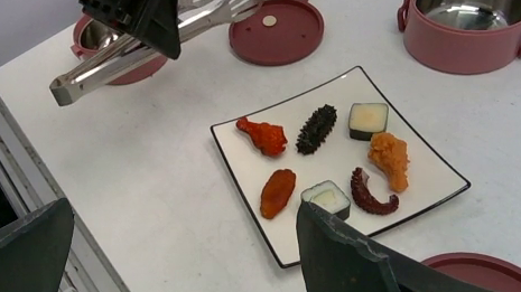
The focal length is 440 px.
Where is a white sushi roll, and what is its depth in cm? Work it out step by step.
Pixel: (325, 194)
Opposite edges: (311, 188), (349, 207)
Span in pixels = √((349 - 311)² + (207 - 188)²) = 42 px
Actual span ≈ 4.3 cm
Depth = focal length × actual span / span in pixels = 440 × 4.3 / 42 = 45.0 cm
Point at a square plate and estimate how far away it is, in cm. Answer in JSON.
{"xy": [437, 182], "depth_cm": 45.8}
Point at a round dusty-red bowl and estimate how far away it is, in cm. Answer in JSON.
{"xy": [444, 48], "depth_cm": 54.8}
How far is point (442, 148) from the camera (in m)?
0.503
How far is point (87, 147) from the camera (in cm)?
62.3
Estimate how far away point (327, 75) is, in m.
0.611
